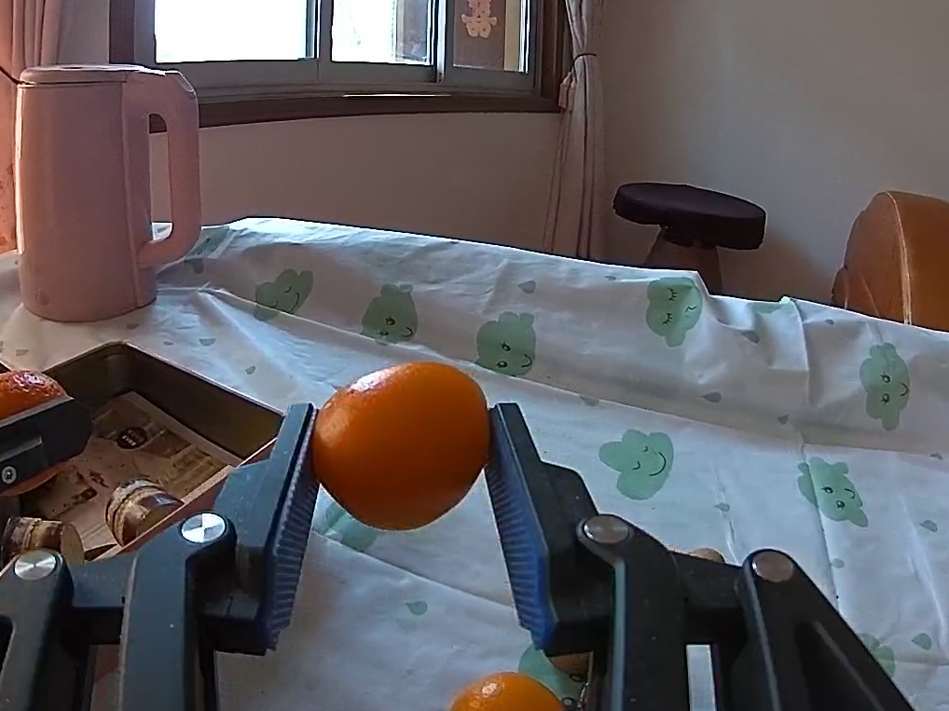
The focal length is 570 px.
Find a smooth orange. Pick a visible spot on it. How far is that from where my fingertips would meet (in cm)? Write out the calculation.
Where the fingertips would meet: pixel (402, 428), depth ≈ 12.9 cm
Smooth orange: pixel (404, 438), depth ≈ 10.3 cm
Forward = object depth − fingertip depth = 10.3 − 12.9 = -2.6 cm
Right of the fingertips ≈ 0.0 cm
Down from the fingertips ≈ -0.6 cm
Straight-line distance = √(forward² + right² + down²) = √((-2.6)² + 0.0² + (-0.6)²) = 2.7 cm
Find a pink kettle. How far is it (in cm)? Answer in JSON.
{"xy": [89, 249], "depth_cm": 43.2}
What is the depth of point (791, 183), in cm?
192.6
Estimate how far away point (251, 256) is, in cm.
49.4
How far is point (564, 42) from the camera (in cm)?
218.6
